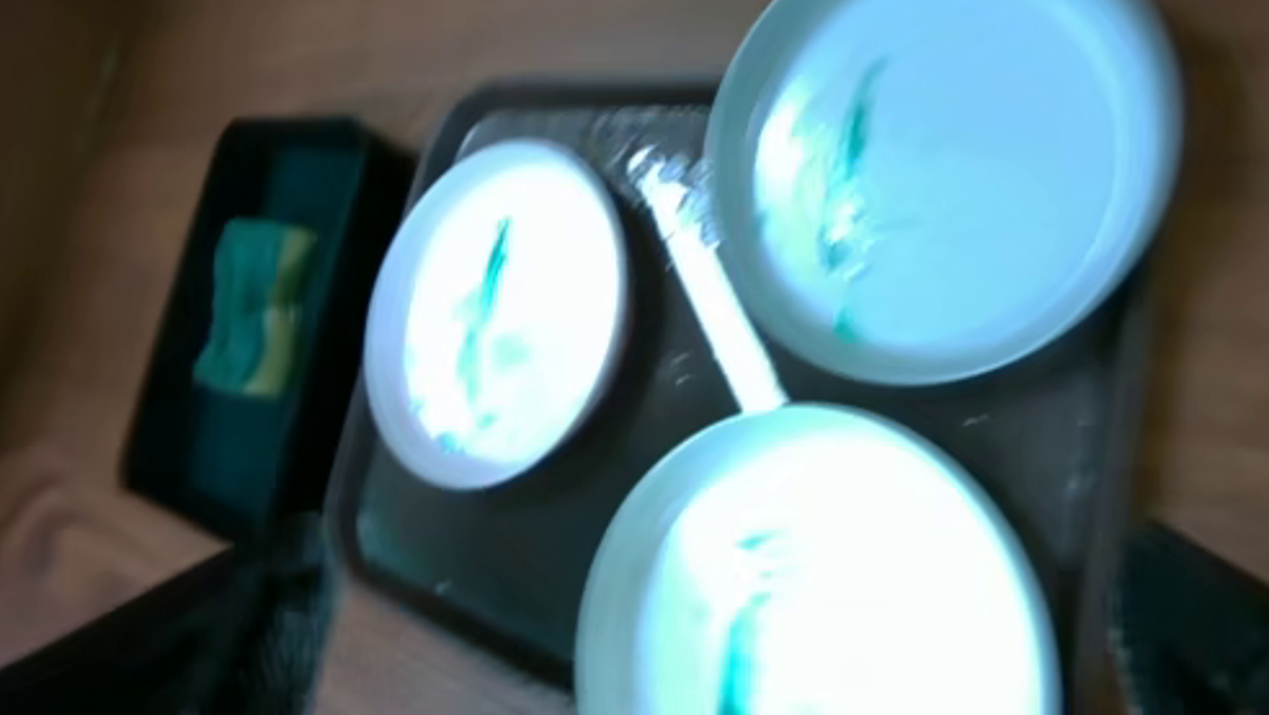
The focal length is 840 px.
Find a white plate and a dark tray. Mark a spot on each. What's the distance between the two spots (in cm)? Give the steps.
White plate: pixel (499, 305), depth: about 45.9 cm
Dark tray: pixel (228, 455), depth: about 56.1 cm
Offset across the image: about 23.8 cm
Depth offset = 56.1 - 45.9 = 10.2 cm
Straight-line distance = sqrt(offset across the image^2 + depth offset^2) = sqrt(23.8^2 + 10.2^2) = 25.9 cm
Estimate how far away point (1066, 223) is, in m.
0.305
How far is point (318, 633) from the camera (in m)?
0.091
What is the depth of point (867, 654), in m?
0.309
